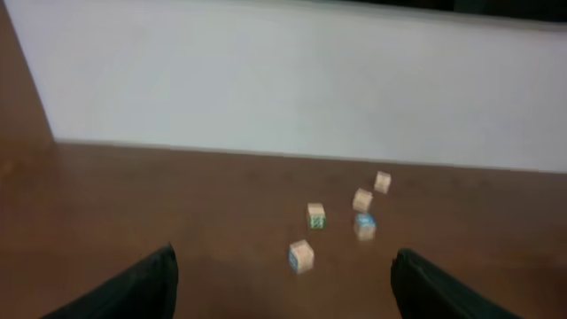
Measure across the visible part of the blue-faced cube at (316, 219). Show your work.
Physical span ~ 4.7 cm
Edge pixels: (316, 203), (316, 228)
Span in pixels = 228 - 203 = 25 px
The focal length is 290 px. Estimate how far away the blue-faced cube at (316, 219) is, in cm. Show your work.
Depth = focal length * physical span / span in pixels = 290 * 4.7 / 25 = 54.5 cm
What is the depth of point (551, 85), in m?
0.69
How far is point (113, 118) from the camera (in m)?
0.71
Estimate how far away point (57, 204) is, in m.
0.55
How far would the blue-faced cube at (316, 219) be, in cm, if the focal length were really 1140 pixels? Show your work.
Depth = focal length * physical span / span in pixels = 1140 * 4.7 / 25 = 214.3 cm
